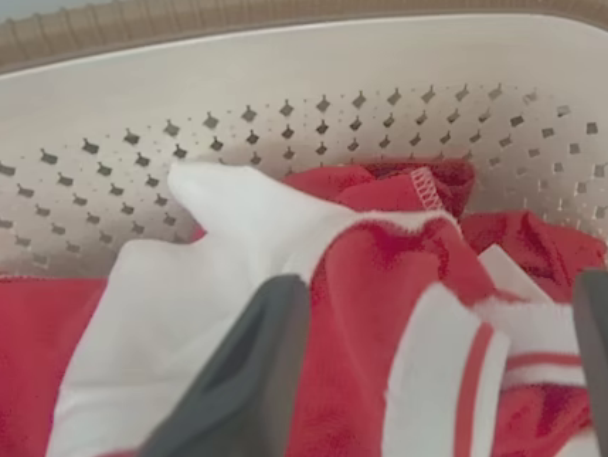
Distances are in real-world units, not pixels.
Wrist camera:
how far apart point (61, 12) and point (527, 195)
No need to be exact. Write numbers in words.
Six inches.

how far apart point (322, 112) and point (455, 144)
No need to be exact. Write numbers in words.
Two inches.

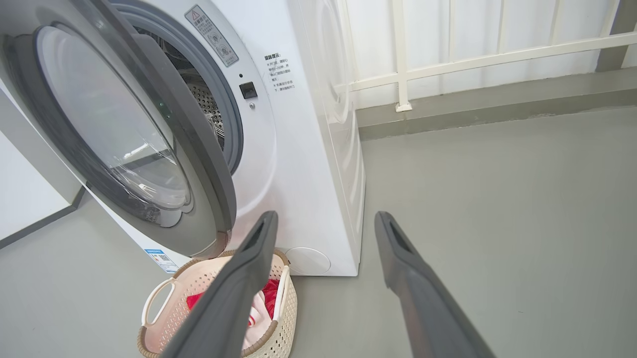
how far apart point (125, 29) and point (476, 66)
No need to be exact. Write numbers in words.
Fifty inches.

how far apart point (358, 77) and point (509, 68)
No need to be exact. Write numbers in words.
Twenty-seven inches.

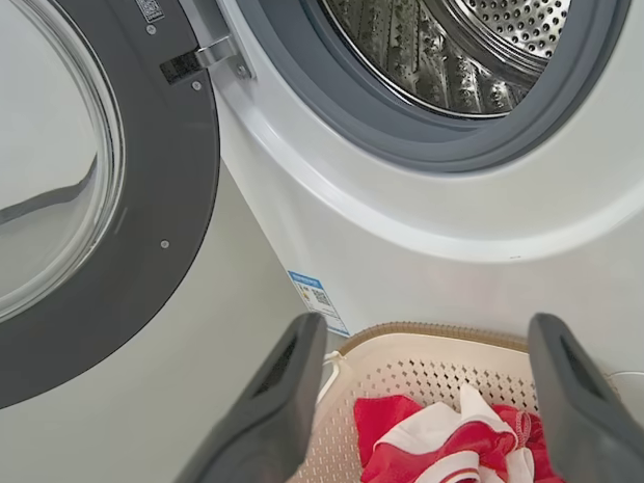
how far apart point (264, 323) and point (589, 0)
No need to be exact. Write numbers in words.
Twenty-seven inches.

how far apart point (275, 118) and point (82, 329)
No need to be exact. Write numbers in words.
Ten inches.

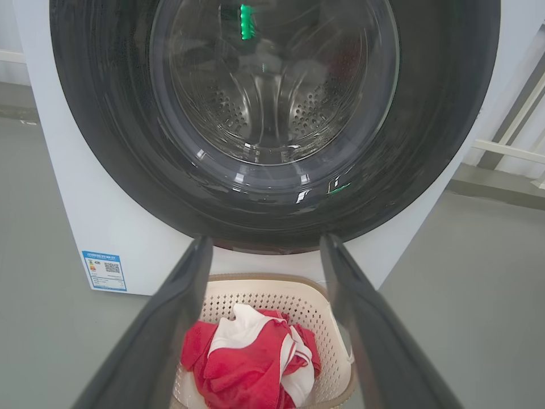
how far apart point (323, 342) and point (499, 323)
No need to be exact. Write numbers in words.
Twenty inches.

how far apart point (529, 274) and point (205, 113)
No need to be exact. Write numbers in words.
Forty-three inches.

